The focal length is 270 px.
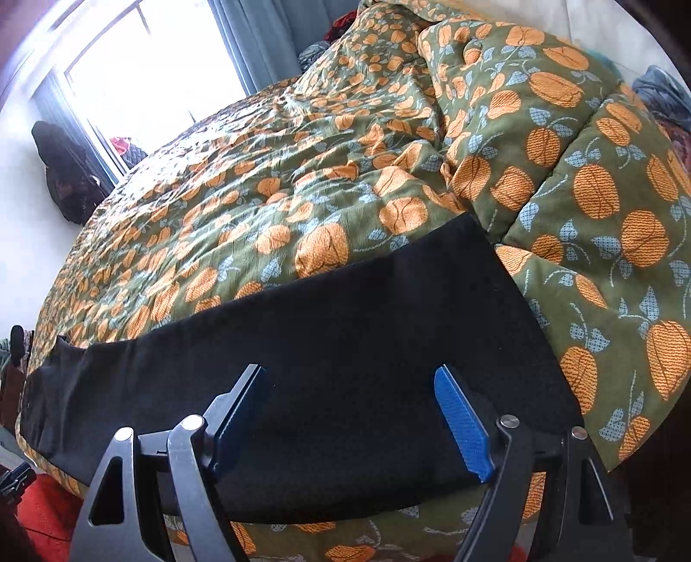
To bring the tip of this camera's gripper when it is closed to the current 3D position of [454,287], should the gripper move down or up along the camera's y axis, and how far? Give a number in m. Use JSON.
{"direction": "up", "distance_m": 0.042}

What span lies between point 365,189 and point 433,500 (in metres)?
0.26

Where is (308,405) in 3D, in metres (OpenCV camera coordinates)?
(-0.021, 0.055, 0.128)

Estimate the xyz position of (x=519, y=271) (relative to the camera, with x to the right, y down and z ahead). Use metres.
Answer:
(0.108, -0.017, 0.144)

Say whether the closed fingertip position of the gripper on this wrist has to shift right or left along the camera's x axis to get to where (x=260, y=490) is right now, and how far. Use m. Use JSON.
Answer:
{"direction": "left", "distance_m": 0.048}

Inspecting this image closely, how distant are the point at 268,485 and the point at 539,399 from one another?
13.8 cm

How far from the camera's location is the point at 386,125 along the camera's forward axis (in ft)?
0.98

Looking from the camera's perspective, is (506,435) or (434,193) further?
(434,193)

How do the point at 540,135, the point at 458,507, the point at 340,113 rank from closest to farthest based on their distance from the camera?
the point at 458,507 → the point at 540,135 → the point at 340,113

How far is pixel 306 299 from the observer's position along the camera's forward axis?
0.16 m

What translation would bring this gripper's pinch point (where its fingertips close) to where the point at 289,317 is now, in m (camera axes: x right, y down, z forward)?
(-0.038, -0.025, 0.033)

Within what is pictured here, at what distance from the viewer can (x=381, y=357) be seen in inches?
5.16

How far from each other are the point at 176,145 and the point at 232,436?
152.5cm

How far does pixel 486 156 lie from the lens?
17.5cm

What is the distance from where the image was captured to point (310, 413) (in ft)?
0.41

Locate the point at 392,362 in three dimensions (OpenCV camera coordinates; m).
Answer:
(0.021, 0.032, 0.128)

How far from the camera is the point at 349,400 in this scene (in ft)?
0.41

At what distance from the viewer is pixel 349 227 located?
205 millimetres

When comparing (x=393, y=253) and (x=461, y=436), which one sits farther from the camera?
(x=393, y=253)

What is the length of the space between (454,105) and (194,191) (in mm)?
451

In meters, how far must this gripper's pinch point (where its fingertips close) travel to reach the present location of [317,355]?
0.02

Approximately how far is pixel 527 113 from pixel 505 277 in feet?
0.47

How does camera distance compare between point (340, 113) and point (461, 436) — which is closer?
point (461, 436)

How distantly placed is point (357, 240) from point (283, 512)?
185 millimetres

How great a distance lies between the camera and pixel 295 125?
484 millimetres

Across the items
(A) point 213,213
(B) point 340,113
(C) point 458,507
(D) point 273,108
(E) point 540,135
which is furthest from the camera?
(D) point 273,108

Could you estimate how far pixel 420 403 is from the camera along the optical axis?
0.367 feet
